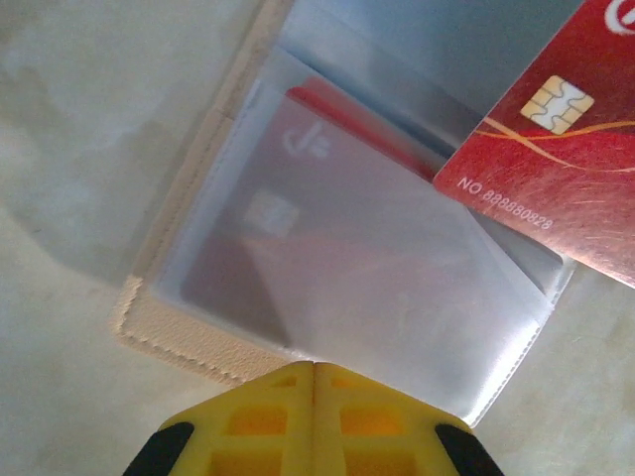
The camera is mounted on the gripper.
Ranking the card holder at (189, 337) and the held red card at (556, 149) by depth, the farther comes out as the card holder.
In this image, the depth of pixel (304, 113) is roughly 8.7 centimeters.
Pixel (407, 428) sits 6.4 centimeters from the camera.
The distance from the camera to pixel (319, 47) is 8.7 centimeters.
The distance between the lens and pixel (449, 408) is 11.0 centimeters.
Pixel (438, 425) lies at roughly 6.3 centimeters from the camera.
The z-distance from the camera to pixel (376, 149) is 9.1 centimeters.
